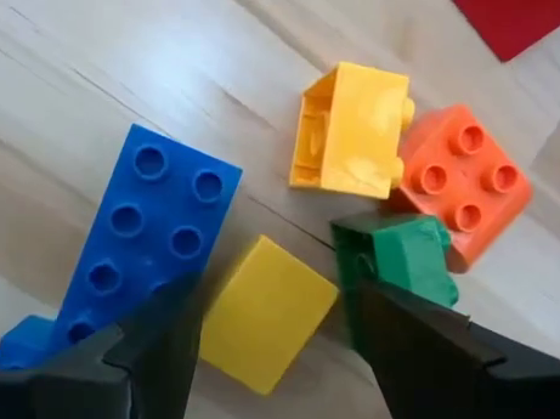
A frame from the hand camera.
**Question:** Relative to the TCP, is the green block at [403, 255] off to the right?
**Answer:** yes

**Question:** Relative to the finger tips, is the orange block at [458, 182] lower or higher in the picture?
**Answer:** In the picture, the orange block at [458, 182] appears higher than the finger tips.

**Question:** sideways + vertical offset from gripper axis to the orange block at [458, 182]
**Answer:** To center the orange block at [458, 182] on the tool axis, the gripper moves 5.2 cm to the right and 2.5 cm up.

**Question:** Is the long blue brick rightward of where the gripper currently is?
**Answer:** no

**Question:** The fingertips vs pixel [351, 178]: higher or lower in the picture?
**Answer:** In the picture, the fingertips appear lower than pixel [351, 178].

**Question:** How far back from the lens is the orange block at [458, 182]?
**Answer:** I'd say 11.7 cm.

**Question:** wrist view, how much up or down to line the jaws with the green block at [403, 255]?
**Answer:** I'd say 1.0 cm up.

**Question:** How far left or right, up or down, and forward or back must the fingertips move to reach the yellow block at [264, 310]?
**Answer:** Shift 0.6 cm to the left, 0.7 cm down and 0.0 cm forward.

